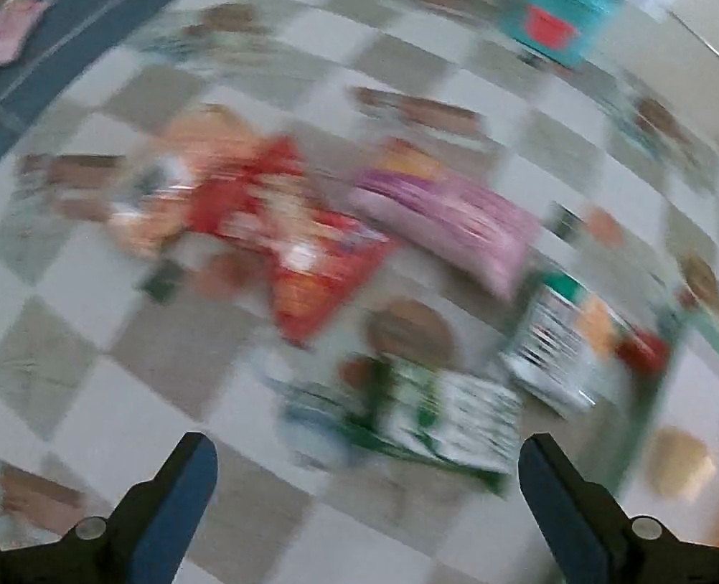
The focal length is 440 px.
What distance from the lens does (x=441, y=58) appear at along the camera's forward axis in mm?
308

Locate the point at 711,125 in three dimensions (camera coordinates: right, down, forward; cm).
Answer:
(37.0, -18.5, 33.1)

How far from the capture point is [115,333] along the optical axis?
0.678ft

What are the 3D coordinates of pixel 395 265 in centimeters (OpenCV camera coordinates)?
(1.9, -1.5, 23.8)

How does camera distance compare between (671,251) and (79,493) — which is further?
(671,251)

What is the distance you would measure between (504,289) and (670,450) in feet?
0.47

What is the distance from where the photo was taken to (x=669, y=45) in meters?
0.30

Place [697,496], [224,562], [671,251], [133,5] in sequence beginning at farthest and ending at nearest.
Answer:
[133,5] > [671,251] > [697,496] > [224,562]

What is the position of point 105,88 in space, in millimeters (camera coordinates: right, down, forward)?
(-190, -156, 266)

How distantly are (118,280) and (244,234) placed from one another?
0.08 metres

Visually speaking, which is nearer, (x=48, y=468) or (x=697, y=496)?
(x=48, y=468)

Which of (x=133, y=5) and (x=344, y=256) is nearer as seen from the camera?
(x=344, y=256)

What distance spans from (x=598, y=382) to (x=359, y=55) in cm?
27.9

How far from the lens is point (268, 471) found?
0.632ft

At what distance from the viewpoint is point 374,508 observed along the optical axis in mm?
192

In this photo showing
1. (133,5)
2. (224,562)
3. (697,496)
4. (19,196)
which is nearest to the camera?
(224,562)

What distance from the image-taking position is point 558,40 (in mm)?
309

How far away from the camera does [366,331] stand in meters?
0.22

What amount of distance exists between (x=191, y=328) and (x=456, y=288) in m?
0.14

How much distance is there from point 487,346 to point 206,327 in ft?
0.48

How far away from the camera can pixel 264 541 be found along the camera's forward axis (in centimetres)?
18.0

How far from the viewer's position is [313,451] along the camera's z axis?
199 millimetres

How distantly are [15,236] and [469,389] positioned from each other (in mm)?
285
